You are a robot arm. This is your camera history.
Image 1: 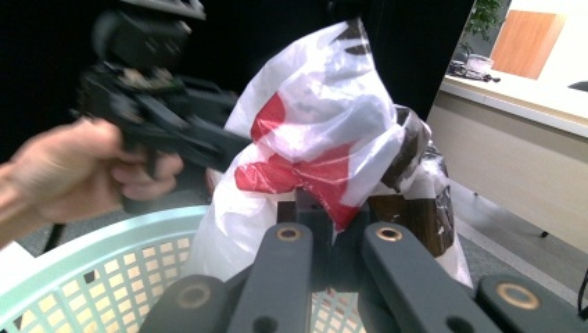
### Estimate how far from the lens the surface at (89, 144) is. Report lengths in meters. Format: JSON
{"answer_m": 0.174}

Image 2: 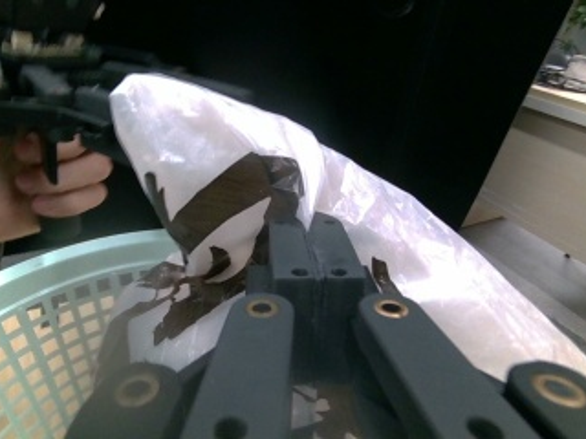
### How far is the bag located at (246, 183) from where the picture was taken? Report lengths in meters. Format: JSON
{"answer_m": 0.113}

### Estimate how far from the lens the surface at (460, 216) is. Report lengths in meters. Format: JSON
{"answer_m": 1.454}

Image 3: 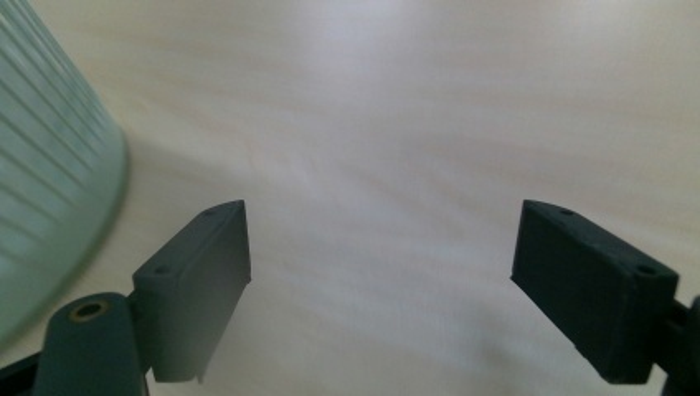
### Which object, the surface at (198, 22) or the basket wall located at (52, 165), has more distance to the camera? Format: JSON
{"answer": "surface at (198, 22)"}

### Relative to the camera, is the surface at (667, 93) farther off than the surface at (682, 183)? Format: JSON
{"answer": true}

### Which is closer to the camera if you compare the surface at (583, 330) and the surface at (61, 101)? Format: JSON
{"answer": "surface at (583, 330)"}

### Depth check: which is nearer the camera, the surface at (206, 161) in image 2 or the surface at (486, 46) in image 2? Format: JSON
{"answer": "surface at (206, 161) in image 2"}

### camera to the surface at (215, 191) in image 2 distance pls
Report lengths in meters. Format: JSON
{"answer_m": 0.113}

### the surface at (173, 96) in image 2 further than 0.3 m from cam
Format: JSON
{"answer": false}

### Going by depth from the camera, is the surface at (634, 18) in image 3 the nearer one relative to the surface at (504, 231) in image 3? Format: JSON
{"answer": false}

